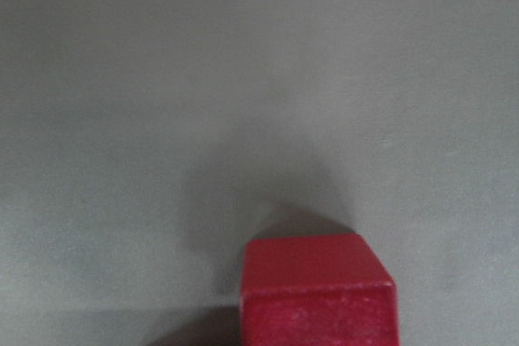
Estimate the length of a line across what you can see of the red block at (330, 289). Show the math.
True size ≈ 4.7 cm
Opposite edges: (241, 289), (395, 289)
Size in the image = 395 − 241 = 154 px
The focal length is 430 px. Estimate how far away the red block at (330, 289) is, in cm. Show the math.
Depth = focal length × true size / size in the image = 430 × 4.7 / 154 = 13.1 cm
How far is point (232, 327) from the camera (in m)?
0.183
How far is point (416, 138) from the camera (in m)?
0.180
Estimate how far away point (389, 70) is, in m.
0.177
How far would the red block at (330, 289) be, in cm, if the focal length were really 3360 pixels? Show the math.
Depth = focal length × true size / size in the image = 3360 × 4.7 / 154 = 102.5 cm
